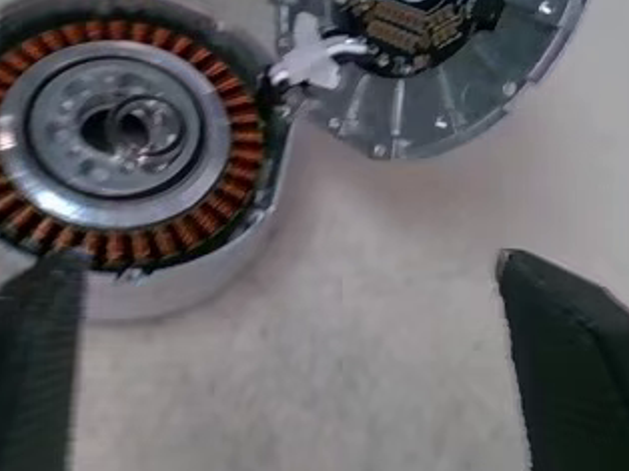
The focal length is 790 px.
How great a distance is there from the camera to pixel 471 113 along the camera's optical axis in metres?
0.169

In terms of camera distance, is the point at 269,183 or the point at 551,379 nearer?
the point at 551,379

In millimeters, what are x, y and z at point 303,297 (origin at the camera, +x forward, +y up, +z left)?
(210, -16, 3)

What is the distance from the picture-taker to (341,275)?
0.215 meters

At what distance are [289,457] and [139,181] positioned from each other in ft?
0.238

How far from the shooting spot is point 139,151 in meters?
0.189

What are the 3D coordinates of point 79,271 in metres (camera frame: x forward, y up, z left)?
(0.098, -0.005, 0.030)

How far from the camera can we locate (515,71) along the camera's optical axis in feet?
0.539

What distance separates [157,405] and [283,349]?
0.035 meters

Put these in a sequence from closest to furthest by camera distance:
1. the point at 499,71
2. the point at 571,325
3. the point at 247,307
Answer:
1. the point at 571,325
2. the point at 499,71
3. the point at 247,307

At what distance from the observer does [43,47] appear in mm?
198

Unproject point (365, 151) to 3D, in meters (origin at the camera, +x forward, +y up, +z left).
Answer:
(0.184, 0.020, -0.011)

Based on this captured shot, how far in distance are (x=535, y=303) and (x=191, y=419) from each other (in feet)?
0.356

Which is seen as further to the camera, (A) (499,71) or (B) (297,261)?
(B) (297,261)

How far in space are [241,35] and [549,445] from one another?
0.150 meters

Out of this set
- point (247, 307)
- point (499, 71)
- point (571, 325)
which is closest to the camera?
point (571, 325)

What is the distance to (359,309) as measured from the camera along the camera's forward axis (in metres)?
0.211

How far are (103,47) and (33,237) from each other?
57 millimetres

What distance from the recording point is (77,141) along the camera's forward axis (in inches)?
7.31

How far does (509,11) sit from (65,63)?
108 mm

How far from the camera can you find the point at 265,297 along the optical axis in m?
0.207

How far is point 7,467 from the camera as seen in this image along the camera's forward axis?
0.067 m
